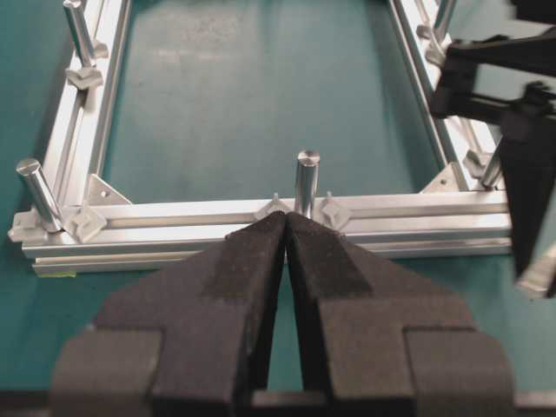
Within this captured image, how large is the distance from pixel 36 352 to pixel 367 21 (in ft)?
1.296

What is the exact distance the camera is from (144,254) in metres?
0.334

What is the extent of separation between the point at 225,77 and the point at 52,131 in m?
0.149

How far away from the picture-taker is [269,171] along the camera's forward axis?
39.6 cm

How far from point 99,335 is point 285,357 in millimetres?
247

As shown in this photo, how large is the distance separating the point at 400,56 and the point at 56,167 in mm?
301

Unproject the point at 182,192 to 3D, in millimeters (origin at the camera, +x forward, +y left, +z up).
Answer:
(383, 60, 9)

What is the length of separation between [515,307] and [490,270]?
1.08 inches

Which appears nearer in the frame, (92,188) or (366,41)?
(92,188)

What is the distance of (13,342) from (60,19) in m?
0.318

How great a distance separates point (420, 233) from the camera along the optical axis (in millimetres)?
334

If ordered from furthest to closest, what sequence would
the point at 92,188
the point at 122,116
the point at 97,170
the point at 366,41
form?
1. the point at 366,41
2. the point at 122,116
3. the point at 97,170
4. the point at 92,188

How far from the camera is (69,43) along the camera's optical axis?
0.483 m

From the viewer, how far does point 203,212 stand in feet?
1.105

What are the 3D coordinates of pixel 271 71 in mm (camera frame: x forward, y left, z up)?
(465, -2, 113)

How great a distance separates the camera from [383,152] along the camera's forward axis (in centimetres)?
41.1

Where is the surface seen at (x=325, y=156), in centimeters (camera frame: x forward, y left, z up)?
(40.7, -4.2, 3.6)

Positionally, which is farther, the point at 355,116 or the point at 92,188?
the point at 355,116

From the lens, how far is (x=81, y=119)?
395 millimetres

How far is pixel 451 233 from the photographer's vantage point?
0.336m

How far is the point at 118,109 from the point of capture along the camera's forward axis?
0.432 metres

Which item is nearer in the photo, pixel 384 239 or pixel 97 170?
pixel 384 239

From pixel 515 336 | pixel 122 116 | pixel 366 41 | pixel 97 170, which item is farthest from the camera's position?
pixel 366 41
